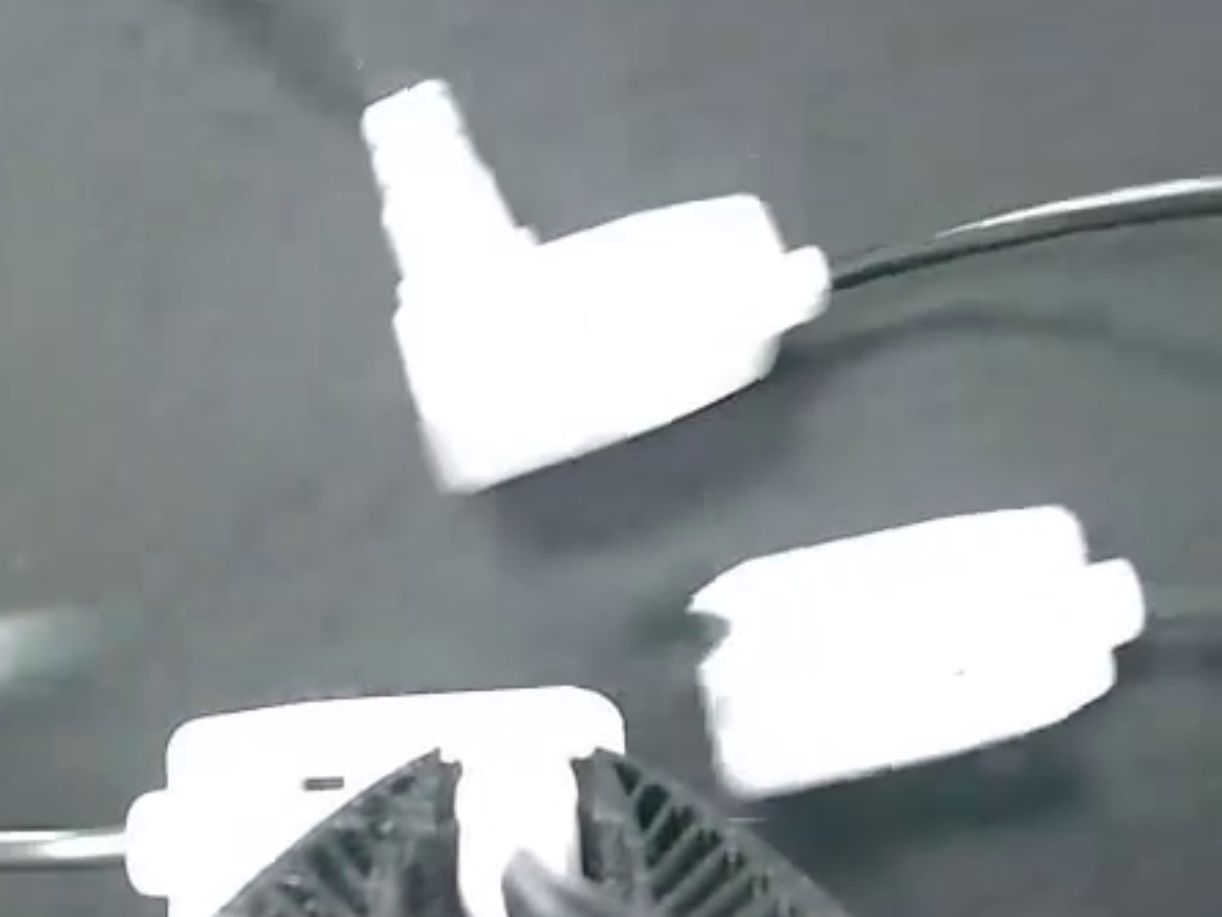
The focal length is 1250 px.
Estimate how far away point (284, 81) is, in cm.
22.0
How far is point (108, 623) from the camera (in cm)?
19.8
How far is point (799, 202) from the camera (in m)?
0.21
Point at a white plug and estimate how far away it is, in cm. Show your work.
Position in the image: (876, 654)
Endpoints: (701, 690), (1139, 593)
Span in the image = sqrt((1139 - 701)^2 + (690 - 593)^2) = 449 px
Actual span: about 6.1 cm
Distance = focal length * actual span / span in the image = 1250 * 6.1 / 449 = 17.0 cm
